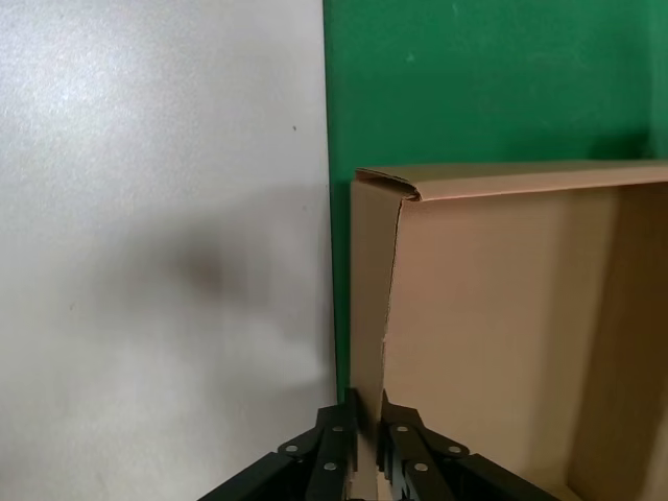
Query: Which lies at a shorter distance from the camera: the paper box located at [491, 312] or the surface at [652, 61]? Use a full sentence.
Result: When the paper box located at [491, 312] and the surface at [652, 61] are compared by distance to the camera, the closer is the paper box located at [491, 312].
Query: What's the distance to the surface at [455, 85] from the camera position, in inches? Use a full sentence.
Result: The distance from the camera to the surface at [455, 85] is 9 inches.
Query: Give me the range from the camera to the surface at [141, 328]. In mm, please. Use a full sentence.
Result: The estimated depth of the surface at [141, 328] from the camera is 196 millimetres.
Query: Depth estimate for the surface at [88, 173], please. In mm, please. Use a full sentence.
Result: Measured from the camera, the surface at [88, 173] is 176 millimetres away.
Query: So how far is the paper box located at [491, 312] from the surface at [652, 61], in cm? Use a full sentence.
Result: The distance of the paper box located at [491, 312] from the surface at [652, 61] is about 25 centimetres.
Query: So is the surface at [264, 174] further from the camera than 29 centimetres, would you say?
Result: no
